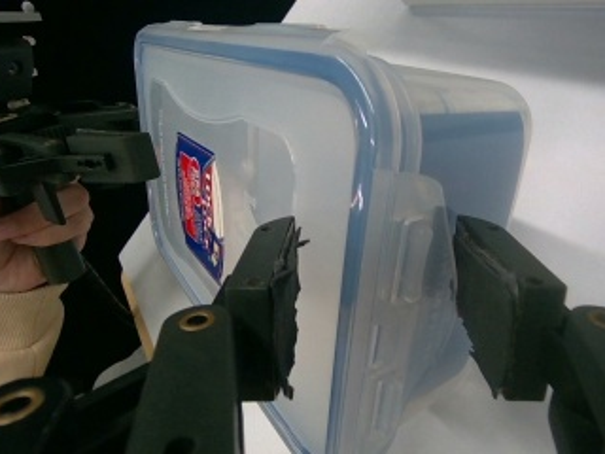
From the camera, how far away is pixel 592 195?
15.1 centimetres

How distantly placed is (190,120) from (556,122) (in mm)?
173

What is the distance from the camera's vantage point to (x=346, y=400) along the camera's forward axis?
93 millimetres

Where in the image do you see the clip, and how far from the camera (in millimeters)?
(409,248), 87 millimeters

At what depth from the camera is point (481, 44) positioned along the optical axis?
0.727 ft

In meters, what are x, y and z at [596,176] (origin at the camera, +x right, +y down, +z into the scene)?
(0.117, -0.020, 0.153)

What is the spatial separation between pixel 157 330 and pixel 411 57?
0.28 metres

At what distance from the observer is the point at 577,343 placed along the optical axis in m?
0.06

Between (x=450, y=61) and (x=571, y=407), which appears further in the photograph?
(x=450, y=61)

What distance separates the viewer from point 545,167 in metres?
0.17

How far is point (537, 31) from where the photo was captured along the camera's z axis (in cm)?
19.8

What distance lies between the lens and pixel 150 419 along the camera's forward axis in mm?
49

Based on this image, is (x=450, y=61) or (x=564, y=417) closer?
(x=564, y=417)

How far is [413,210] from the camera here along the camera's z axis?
0.09 metres

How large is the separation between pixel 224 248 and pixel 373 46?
0.18 m

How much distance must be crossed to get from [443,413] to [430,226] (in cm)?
10.6

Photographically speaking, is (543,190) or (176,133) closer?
(543,190)

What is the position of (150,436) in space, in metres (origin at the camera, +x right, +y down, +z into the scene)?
(-0.017, 0.023, 0.047)
